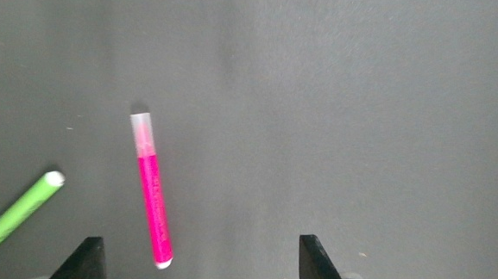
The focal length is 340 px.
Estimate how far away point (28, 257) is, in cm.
29.8
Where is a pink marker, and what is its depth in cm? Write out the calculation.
Location: (149, 171)
Edge pixels: (140, 114), (165, 268)
Size in pixels = sqrt((165 - 140)**2 + (268 - 114)**2) = 156 px
Physical size ~ 13.5 cm
Depth = focal length * physical size / size in pixels = 340 * 13.5 / 156 = 29.4 cm
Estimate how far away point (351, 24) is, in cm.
26.3
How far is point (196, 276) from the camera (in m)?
0.294
